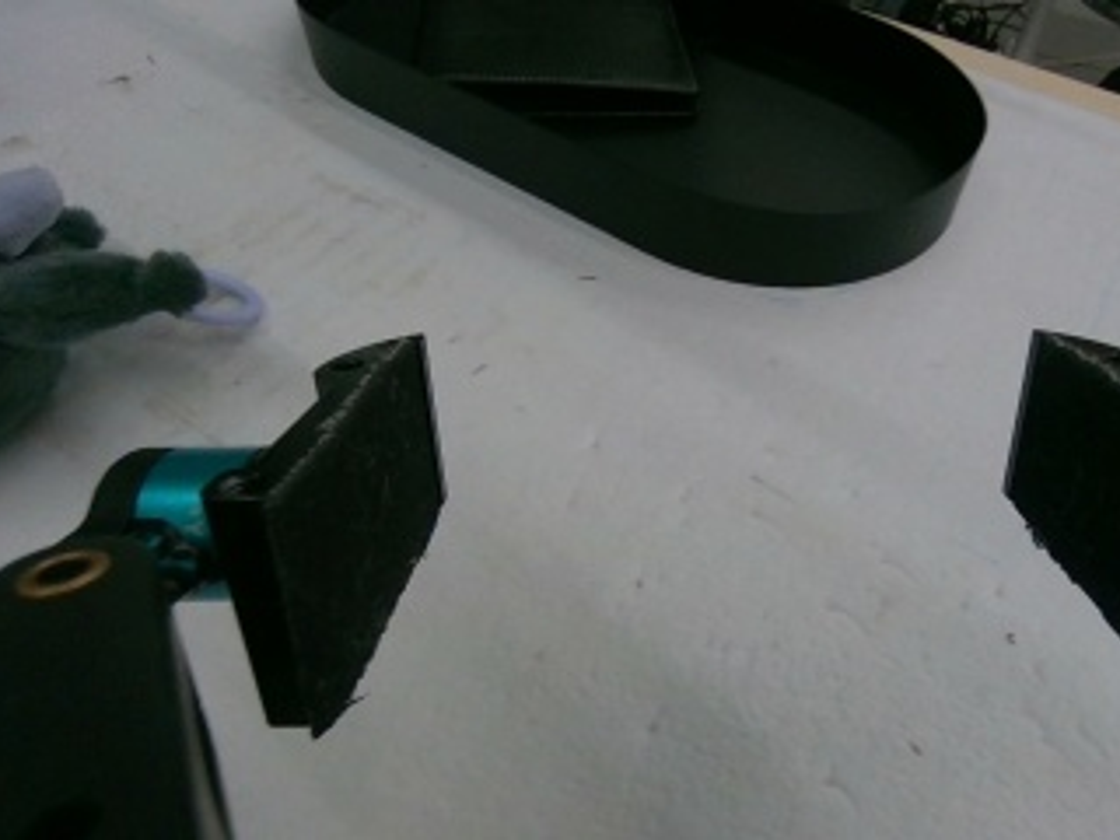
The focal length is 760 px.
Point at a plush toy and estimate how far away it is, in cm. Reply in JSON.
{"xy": [29, 288], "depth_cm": 16.7}
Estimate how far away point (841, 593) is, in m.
0.181
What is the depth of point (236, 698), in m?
0.156
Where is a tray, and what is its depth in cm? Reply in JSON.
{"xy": [785, 190], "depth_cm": 28.5}
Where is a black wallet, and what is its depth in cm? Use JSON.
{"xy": [554, 57], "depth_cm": 30.3}
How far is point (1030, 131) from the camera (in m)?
0.326
